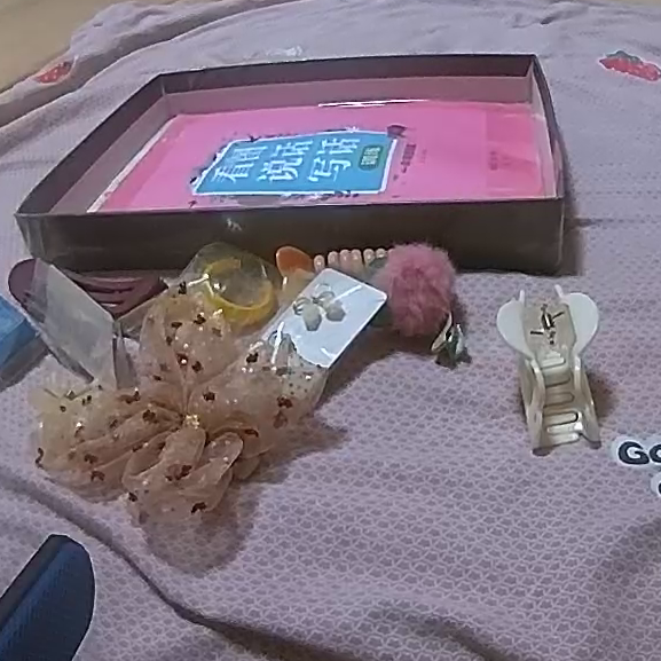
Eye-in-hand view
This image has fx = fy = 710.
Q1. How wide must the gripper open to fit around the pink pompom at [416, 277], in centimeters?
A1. Approximately 3.1 centimeters.

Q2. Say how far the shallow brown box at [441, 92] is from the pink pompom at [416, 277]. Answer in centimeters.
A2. Approximately 26.7 centimeters.

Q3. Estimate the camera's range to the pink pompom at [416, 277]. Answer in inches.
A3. Approximately 11.7 inches.

